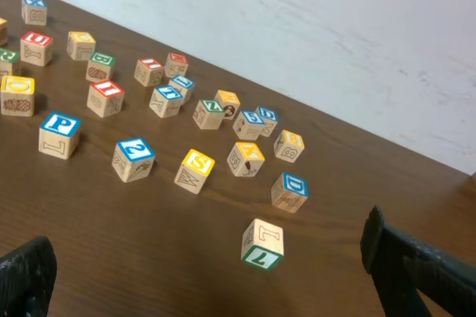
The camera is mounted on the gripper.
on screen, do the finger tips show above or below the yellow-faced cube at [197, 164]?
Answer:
below
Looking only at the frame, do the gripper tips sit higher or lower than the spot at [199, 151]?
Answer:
lower
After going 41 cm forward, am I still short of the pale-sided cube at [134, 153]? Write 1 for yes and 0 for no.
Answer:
0
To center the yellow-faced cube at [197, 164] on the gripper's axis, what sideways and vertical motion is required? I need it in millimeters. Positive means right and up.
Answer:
-6, -79
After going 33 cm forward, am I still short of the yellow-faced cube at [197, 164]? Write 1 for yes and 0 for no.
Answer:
0
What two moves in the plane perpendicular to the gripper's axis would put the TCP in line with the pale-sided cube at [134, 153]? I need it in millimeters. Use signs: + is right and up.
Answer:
-67, -59
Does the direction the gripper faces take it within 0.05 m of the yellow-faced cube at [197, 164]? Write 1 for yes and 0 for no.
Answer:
0
